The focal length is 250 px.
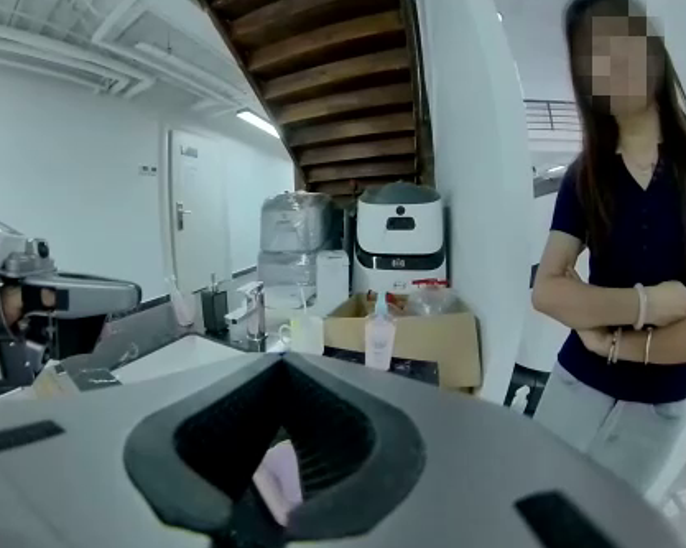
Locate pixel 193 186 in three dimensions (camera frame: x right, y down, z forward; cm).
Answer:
(-182.0, -105.2, 254.0)

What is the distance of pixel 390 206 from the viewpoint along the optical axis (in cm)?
144.5

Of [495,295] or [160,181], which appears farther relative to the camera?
[160,181]

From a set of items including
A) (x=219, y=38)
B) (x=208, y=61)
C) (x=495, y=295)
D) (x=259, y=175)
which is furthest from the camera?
(x=259, y=175)

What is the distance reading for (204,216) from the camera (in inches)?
110.30

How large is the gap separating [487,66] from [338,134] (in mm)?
1690

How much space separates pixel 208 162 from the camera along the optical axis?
2.729 m

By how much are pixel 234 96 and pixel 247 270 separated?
2.609m

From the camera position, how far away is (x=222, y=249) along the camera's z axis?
10.530ft

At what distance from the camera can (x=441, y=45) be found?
1071 mm

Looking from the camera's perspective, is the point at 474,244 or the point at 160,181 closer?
the point at 474,244

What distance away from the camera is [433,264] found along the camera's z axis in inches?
58.27

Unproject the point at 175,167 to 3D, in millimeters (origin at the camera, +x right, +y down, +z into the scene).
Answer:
(-1899, -1205, 2234)

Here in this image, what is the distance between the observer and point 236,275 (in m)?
3.554

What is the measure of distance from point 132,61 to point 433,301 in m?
2.921

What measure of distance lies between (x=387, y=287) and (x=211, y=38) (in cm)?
223.5

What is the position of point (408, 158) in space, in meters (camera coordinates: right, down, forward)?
(0.707, -1.144, 2.377)

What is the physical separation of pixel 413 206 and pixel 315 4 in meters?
1.415

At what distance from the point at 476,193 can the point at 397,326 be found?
645 millimetres

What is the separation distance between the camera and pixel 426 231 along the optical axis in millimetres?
1445

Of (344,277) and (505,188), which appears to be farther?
(344,277)

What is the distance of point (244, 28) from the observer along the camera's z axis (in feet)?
3.629

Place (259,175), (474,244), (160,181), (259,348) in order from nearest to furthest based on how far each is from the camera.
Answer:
(259,348)
(474,244)
(160,181)
(259,175)
